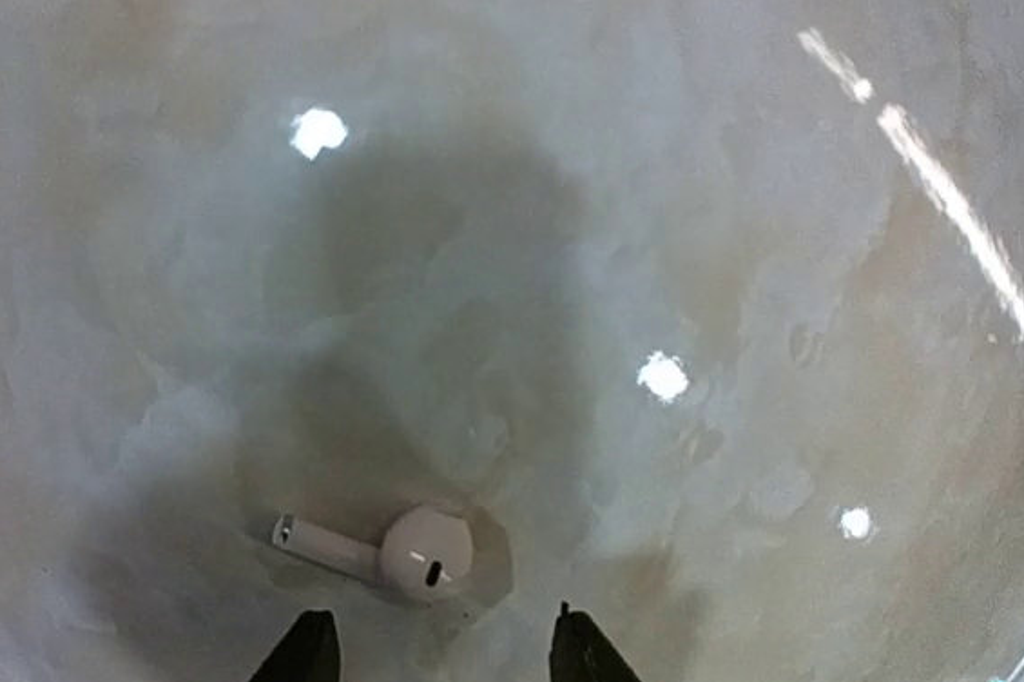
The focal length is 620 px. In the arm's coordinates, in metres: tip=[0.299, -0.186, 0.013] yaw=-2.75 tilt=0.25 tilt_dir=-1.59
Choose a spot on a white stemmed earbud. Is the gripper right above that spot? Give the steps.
White stemmed earbud: at (421, 559)
Going straight down, the gripper lands at: (438, 604)
Offset right in the picture: about -0.004 m
Offset up in the picture: about 0.011 m
Picture right, in the arm's axes = (cos(yaw), sin(yaw)) = (cos(-2.75), sin(-2.75)) = (-0.924, -0.382)
Picture up, in the arm's axes = (-sin(yaw), cos(yaw)) = (0.382, -0.924)
Move = offset right * picture right + offset up * picture up = -0.004 * (-0.924, -0.382) + 0.011 * (0.382, -0.924) = (0.008, -0.009) m
Target = tip + move = (0.299, -0.186) + (0.008, -0.009) = (0.307, -0.195) m
Length of the move = sqrt(0.008^2 + (-0.009)^2) = 0.012 m
Lined up (within 0.02 m)? 0.012 < 0.02, so yes
